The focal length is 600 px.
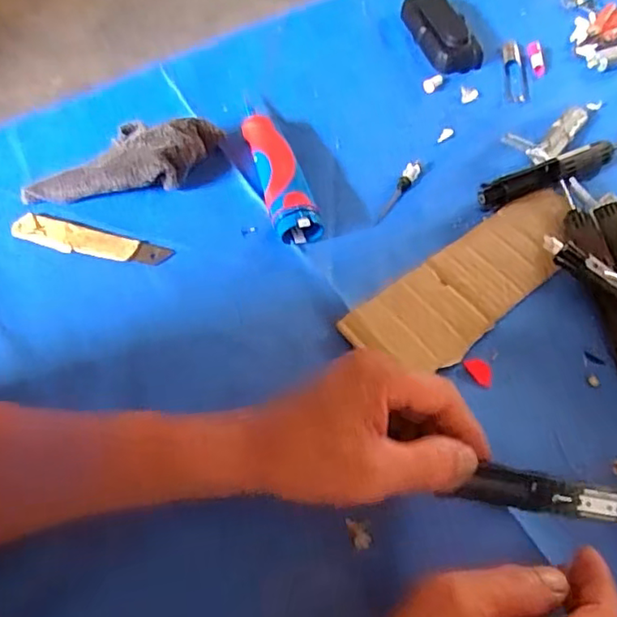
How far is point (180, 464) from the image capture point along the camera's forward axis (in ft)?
1.021

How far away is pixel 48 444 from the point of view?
1.014 feet

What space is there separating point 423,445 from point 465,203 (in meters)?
0.238

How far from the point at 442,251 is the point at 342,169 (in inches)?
4.52

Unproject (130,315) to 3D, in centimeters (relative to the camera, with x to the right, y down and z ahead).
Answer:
(-12.3, 0.4, 42.3)

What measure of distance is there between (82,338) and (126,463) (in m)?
0.128

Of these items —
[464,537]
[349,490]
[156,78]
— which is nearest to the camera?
[349,490]

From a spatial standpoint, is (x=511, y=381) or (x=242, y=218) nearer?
(x=511, y=381)

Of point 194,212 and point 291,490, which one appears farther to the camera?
point 194,212

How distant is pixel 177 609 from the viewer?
1.031ft

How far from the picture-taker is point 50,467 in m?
0.309

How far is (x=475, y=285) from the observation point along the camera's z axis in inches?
16.96

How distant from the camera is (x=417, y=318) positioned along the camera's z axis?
415mm

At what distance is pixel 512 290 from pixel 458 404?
0.145m

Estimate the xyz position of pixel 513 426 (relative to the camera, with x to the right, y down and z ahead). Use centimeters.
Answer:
(13.3, 7.6, 38.7)

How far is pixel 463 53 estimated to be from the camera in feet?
1.847

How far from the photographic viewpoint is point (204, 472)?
12.21 inches

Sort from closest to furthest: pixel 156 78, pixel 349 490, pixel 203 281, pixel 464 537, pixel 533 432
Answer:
1. pixel 349 490
2. pixel 464 537
3. pixel 533 432
4. pixel 203 281
5. pixel 156 78

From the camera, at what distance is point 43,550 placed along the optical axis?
327 millimetres

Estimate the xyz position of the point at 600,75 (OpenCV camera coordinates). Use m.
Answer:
(0.284, -0.227, 0.564)

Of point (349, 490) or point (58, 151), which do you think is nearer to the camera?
point (349, 490)

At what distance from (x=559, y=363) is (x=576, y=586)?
6.10 inches

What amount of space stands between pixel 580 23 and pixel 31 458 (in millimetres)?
636
